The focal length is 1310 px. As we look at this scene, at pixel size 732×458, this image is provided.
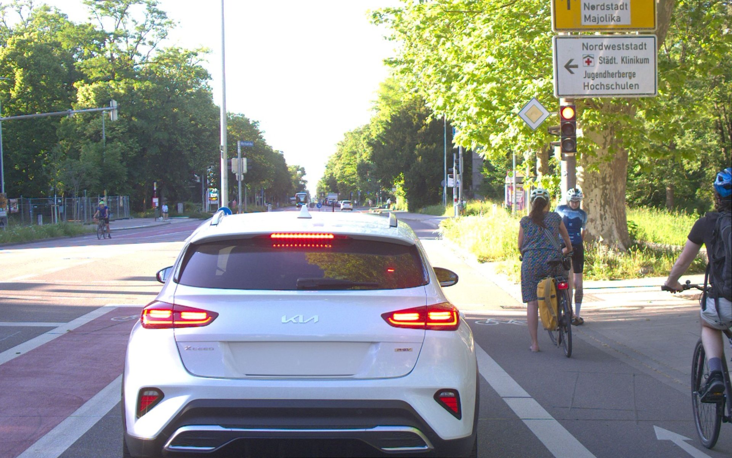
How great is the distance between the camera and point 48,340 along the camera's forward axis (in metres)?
14.6

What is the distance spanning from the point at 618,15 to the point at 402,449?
17270 millimetres

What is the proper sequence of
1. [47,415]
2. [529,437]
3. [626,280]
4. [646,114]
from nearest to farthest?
[529,437]
[47,415]
[626,280]
[646,114]

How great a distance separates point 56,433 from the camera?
883 cm

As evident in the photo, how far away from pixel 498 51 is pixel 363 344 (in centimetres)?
1790

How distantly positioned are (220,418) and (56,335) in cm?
942

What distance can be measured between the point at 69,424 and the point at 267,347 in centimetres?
344

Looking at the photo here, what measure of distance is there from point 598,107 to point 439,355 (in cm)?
2004

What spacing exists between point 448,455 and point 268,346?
3.22ft

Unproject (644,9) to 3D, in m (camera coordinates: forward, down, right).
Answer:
(22.27, -3.63, 4.79)

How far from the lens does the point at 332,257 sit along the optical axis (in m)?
6.45

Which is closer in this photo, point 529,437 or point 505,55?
point 529,437

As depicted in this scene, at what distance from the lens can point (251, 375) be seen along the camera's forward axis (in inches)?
234

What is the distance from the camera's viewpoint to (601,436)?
8.86 m

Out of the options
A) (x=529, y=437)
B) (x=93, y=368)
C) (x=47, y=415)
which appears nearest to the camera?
(x=529, y=437)

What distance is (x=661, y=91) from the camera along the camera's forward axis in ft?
73.4

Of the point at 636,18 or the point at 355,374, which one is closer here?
the point at 355,374

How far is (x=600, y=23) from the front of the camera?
2218cm

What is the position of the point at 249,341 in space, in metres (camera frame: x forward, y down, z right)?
(6.11, 0.54, -0.53)

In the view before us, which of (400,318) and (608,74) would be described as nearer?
(400,318)

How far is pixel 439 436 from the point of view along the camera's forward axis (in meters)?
6.13

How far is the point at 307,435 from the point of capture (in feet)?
19.7

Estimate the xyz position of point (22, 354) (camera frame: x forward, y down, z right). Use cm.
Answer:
(1326, 131, -346)
